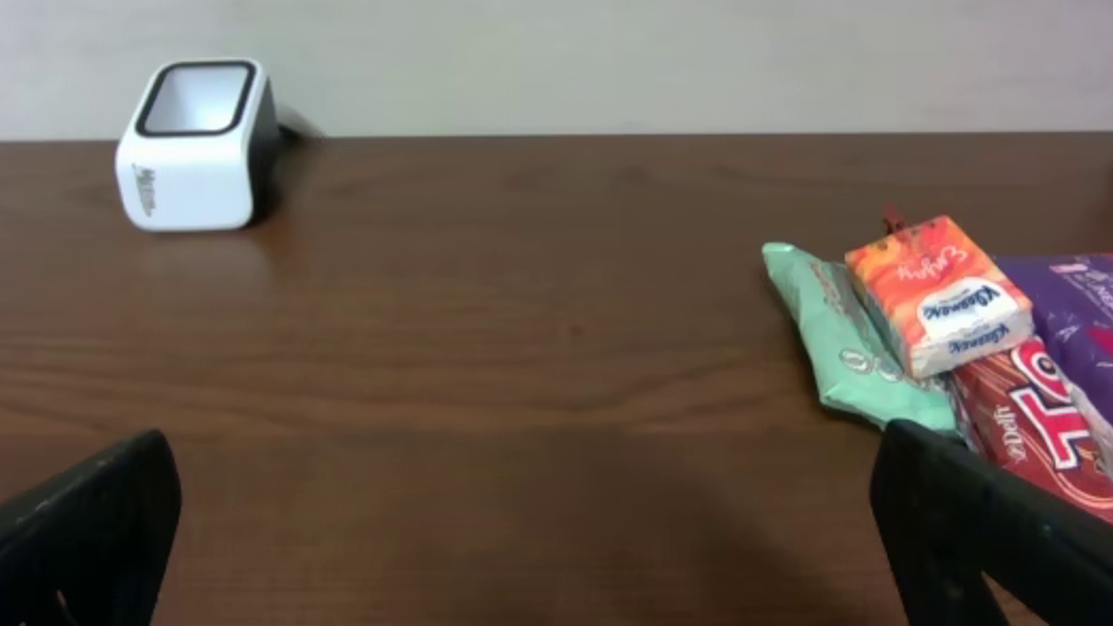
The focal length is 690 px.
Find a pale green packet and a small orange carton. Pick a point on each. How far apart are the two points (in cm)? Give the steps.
Pale green packet: at (865, 384), depth ≈ 31.1 cm
Small orange carton: at (954, 309), depth ≈ 30.5 cm
Difference across the image ≈ 5.0 cm
Depth difference = 31.1 − 30.5 = 0.6 cm
Total distance = √(difference across the image² + depth difference²) = √(5.0² + 0.6²) = 5.0 cm
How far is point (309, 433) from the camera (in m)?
0.326
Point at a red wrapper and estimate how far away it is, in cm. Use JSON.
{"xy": [1020, 420], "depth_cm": 28.1}
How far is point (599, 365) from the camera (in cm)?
36.5
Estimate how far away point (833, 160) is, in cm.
58.0
